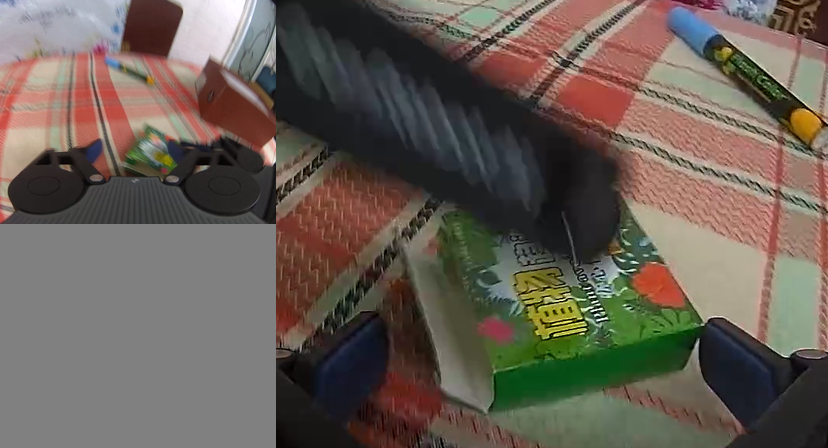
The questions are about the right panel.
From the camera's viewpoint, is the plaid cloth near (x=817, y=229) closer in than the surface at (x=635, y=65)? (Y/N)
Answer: Y
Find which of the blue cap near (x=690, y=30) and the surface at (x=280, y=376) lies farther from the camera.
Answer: the blue cap near (x=690, y=30)
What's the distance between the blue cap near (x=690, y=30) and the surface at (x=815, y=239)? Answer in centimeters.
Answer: My estimate is 18.2 cm.
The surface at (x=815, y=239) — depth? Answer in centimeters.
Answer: It's 21.5 cm away.
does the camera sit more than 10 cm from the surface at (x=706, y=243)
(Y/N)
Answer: Y
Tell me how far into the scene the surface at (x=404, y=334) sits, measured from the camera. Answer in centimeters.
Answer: It's about 15.3 cm away.
